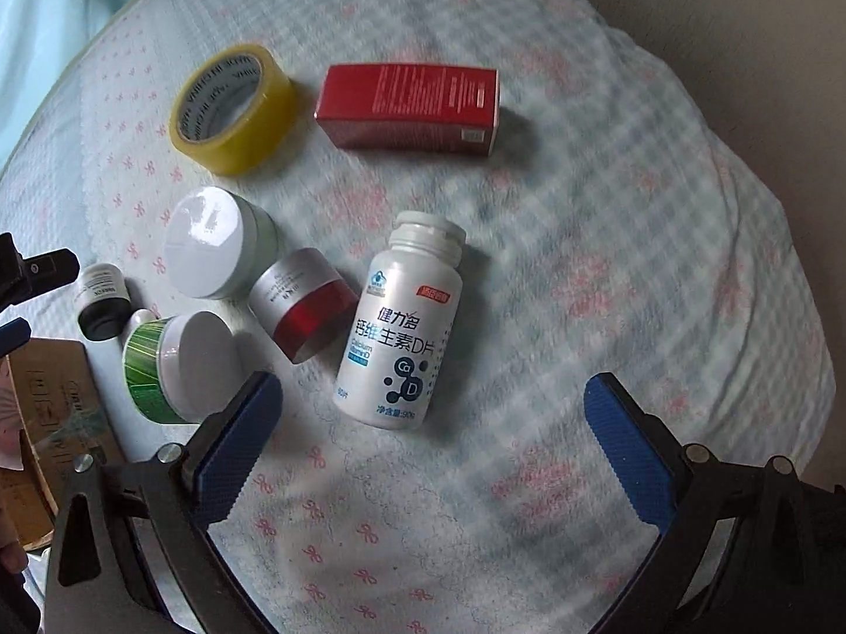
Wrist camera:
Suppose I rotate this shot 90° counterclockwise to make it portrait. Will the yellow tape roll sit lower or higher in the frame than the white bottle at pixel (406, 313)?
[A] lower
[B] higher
A
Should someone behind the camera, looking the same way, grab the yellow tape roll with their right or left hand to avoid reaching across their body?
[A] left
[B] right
A
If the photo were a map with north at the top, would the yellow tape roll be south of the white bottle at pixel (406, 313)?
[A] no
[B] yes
A
